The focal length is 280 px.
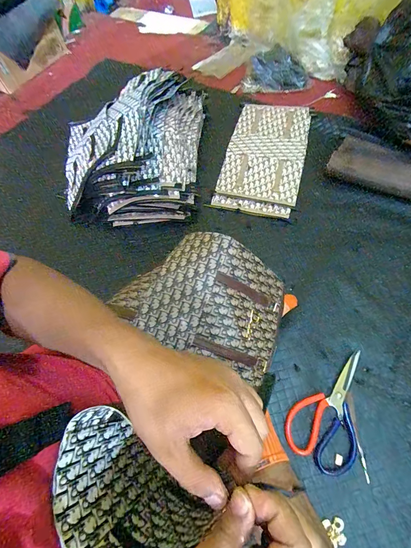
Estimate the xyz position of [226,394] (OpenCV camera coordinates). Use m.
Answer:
(0.016, 0.090, 0.211)

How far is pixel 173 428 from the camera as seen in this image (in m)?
0.20

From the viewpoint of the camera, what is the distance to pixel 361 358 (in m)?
0.57

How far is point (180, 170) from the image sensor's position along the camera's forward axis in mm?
751

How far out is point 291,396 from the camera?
0.54 meters

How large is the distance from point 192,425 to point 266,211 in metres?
0.67

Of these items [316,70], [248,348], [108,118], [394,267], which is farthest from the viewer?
[316,70]

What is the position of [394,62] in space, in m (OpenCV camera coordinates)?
(0.518, -0.577, 0.778)

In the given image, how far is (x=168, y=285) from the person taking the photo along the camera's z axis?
0.45 metres

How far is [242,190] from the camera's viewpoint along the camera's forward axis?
2.666 ft

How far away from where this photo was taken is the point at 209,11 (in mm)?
1436

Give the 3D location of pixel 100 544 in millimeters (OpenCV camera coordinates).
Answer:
(-93, 239, 251)

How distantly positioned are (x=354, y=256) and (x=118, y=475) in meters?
0.65

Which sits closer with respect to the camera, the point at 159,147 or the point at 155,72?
the point at 159,147

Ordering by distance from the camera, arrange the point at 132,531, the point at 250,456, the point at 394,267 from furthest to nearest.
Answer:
the point at 394,267, the point at 132,531, the point at 250,456

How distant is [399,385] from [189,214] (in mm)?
611

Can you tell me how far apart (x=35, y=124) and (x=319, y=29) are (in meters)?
1.14

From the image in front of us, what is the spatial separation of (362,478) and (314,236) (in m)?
0.50

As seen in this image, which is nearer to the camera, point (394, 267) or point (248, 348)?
point (248, 348)

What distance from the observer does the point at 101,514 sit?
0.888 feet

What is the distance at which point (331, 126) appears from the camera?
2.964 feet

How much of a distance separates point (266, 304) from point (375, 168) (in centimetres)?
55.1

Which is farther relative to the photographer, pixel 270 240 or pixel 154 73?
pixel 154 73
